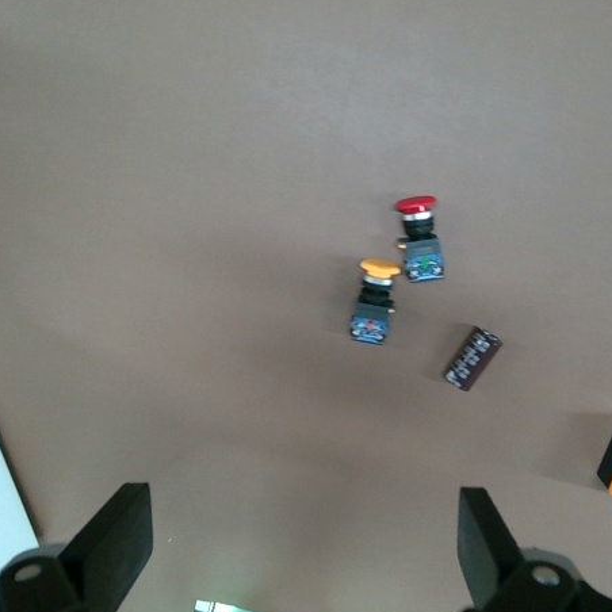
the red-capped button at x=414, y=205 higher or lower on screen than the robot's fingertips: higher
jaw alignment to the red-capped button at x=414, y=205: right: 0.079 metres, then up: 0.118 metres
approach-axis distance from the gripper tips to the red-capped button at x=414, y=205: 0.338 metres
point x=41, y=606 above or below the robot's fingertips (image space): below
